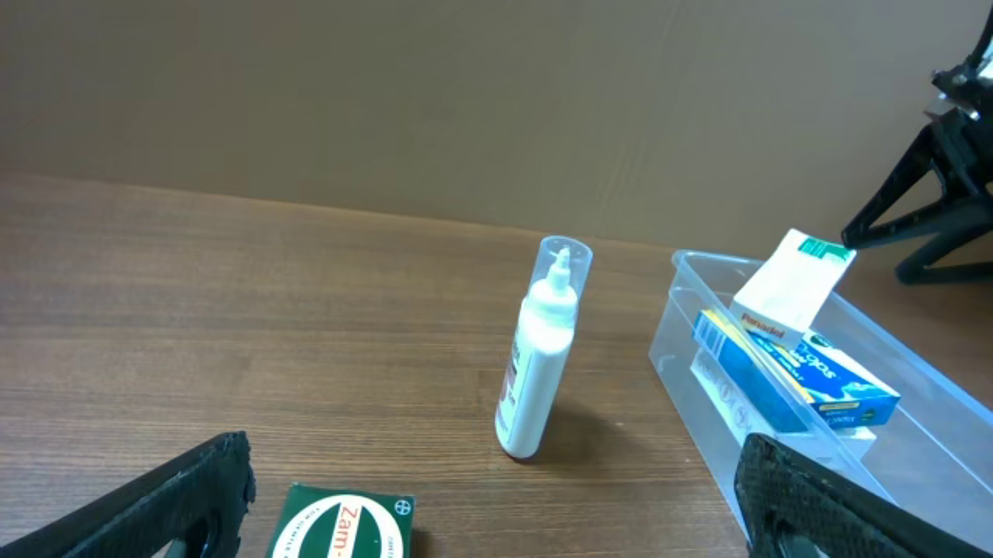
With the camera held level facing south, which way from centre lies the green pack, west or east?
East.
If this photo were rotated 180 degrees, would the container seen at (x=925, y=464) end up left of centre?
Yes.
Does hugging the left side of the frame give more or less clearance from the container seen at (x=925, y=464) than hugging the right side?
More.
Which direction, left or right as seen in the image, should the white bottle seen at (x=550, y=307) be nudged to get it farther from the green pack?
Right.
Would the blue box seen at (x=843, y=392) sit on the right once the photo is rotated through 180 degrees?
No.
